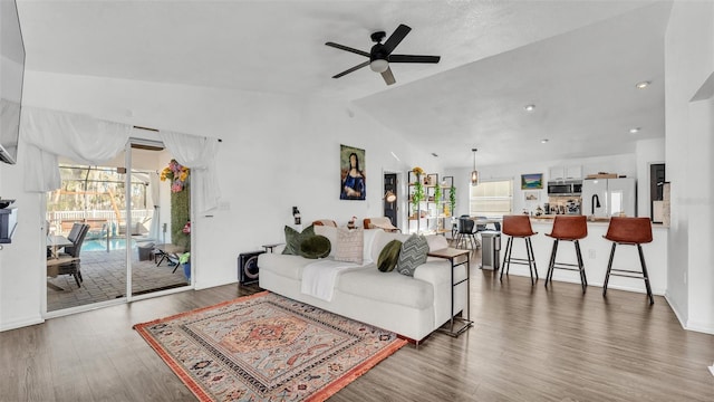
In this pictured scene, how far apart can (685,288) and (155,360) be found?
5057 millimetres

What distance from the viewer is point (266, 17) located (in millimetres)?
3045

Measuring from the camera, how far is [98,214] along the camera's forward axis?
420cm

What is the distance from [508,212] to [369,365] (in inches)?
349

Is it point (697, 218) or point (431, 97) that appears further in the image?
point (431, 97)

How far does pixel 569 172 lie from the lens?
8609 mm

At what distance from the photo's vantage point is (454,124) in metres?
7.12

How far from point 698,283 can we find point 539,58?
3262 mm

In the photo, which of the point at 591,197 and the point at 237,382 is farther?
the point at 591,197

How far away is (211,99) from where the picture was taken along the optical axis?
4.87 meters

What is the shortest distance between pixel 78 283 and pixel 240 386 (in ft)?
11.6

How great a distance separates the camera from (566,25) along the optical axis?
12.1 ft

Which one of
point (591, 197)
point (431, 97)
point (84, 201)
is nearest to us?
point (84, 201)

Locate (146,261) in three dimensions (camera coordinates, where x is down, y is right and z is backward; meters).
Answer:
(0.95, -3.30, -4.95)

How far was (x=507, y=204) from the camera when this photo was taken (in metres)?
9.96

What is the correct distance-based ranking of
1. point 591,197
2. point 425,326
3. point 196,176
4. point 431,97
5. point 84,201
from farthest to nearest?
point 591,197
point 431,97
point 196,176
point 84,201
point 425,326

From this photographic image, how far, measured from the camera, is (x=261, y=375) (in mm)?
2311

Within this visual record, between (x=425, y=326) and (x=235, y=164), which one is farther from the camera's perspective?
(x=235, y=164)

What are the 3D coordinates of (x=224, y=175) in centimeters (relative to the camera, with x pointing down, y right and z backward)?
(-40, -209, -500)

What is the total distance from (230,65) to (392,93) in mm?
3132

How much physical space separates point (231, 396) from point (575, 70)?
19.3 feet

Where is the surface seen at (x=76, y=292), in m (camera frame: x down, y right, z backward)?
(1.17, -3.61, -4.06)

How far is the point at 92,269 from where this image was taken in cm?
443
